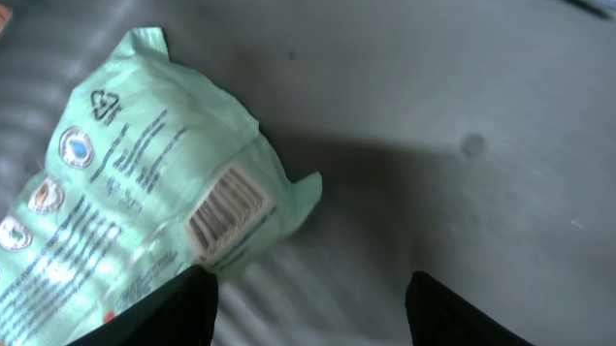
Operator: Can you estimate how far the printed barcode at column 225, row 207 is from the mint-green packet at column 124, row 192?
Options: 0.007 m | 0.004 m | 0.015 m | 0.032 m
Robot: 0.032 m
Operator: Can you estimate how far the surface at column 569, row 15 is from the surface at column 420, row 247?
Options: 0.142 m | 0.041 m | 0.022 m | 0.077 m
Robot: 0.077 m
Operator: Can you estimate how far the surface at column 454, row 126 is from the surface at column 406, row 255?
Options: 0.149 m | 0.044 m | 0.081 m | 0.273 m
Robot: 0.044 m
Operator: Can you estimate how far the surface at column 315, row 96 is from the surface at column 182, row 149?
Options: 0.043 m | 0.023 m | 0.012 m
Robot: 0.043 m
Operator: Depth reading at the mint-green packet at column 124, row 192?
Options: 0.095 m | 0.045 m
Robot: 0.095 m
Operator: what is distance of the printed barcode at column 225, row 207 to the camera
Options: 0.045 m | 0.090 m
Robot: 0.090 m
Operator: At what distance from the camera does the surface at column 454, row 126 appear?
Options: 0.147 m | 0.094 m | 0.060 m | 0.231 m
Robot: 0.094 m
